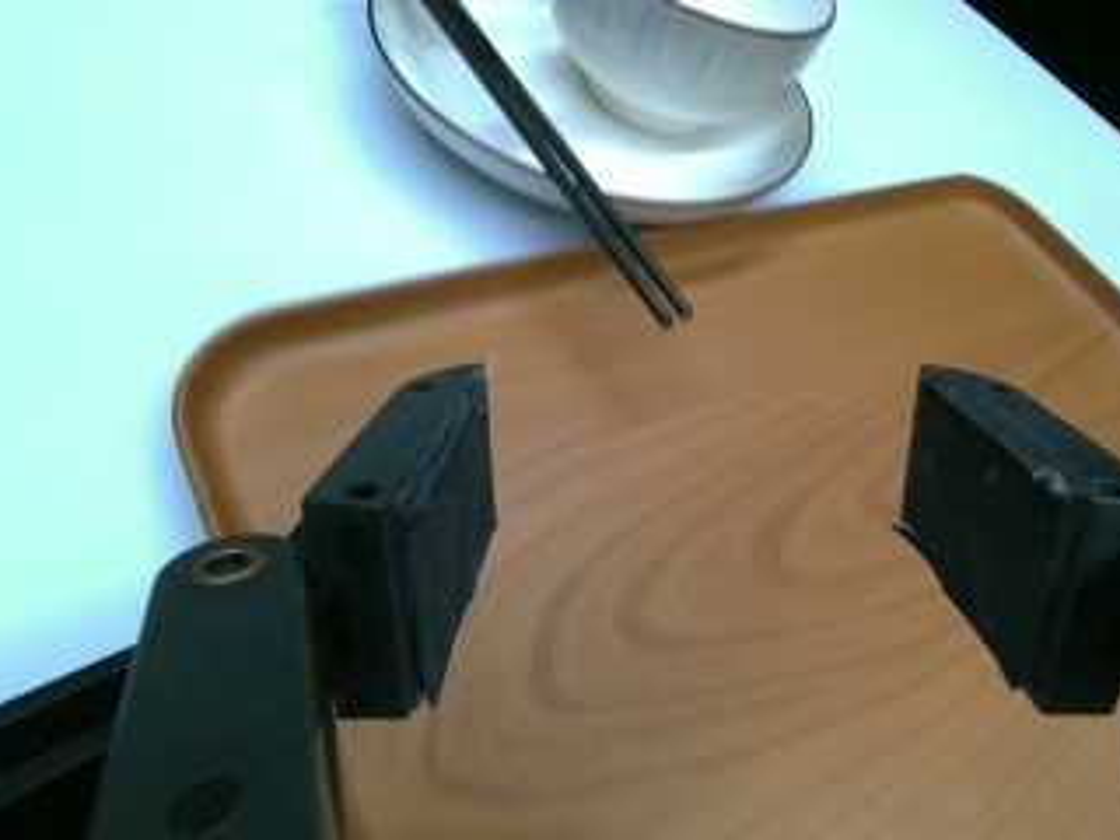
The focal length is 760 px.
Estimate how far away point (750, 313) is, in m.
0.281
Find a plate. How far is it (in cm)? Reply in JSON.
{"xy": [677, 180], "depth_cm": 31.1}
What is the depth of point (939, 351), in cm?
30.4
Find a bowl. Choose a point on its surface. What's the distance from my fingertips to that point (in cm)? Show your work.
Where the fingertips would meet: at (722, 433), depth ≈ 11.2 cm
Bowl: at (694, 61), depth ≈ 26.9 cm
Forward = object depth - fingertip depth = 26.9 - 11.2 = 15.7 cm
Right of the fingertips ≈ 0.4 cm
Down from the fingertips ≈ -13.0 cm
Total distance = √(forward² + right² + down²) = √(15.7² + 0.4² + (-13.0)²) = 20.4 cm
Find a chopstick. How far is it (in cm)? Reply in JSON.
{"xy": [642, 271], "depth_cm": 23.3}
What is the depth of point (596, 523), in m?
0.212
